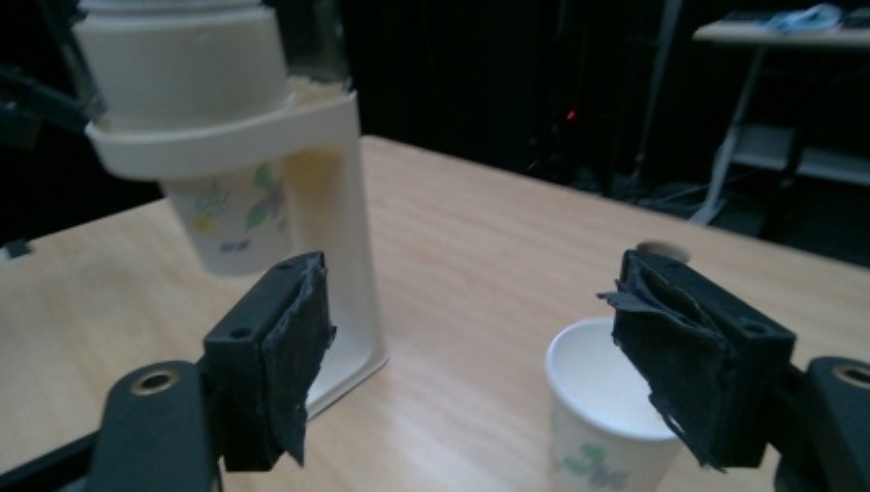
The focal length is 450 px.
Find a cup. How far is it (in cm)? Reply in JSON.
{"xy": [230, 203], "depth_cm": 22.2}
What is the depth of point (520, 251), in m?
0.45
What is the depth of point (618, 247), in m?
0.45
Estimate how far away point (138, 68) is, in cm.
17.5
